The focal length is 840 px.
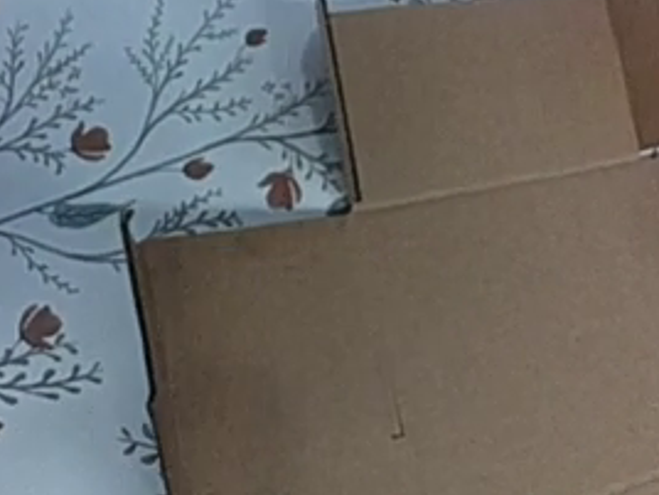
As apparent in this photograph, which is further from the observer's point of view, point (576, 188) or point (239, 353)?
point (576, 188)

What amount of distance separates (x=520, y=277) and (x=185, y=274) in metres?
0.101

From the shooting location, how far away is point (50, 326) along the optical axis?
0.217 meters

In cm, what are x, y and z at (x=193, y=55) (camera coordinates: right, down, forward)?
(-4.0, -5.6, 23.8)

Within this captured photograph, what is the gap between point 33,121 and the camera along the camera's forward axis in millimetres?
224

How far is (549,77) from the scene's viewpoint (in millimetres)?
258

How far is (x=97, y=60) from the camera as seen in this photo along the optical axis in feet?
0.758

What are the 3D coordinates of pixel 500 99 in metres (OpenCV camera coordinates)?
(0.053, -0.045, 0.253)

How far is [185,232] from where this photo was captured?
0.229 metres

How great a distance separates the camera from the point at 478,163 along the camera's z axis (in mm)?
250

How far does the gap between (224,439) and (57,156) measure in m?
0.090

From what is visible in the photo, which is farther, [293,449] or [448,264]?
[448,264]

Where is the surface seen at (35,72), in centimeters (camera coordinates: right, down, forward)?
(-8.4, -4.9, 22.6)

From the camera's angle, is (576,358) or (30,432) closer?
(30,432)

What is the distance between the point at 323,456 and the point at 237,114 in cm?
10.0

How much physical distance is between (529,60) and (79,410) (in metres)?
0.171

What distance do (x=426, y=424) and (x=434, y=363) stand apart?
18 mm

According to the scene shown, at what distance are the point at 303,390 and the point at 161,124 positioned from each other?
85 mm

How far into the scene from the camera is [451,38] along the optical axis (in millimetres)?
250

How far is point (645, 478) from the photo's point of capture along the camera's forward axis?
0.823ft

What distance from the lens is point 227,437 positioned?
0.719 feet
